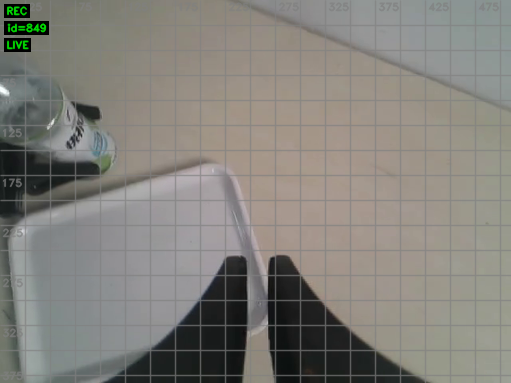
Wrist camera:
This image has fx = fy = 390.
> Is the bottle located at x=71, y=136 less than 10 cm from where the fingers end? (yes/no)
No.
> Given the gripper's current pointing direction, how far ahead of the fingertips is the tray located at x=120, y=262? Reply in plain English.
Estimated 27.3 cm.
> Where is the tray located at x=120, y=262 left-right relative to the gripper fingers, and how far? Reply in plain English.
14.5 cm to the left, approximately.
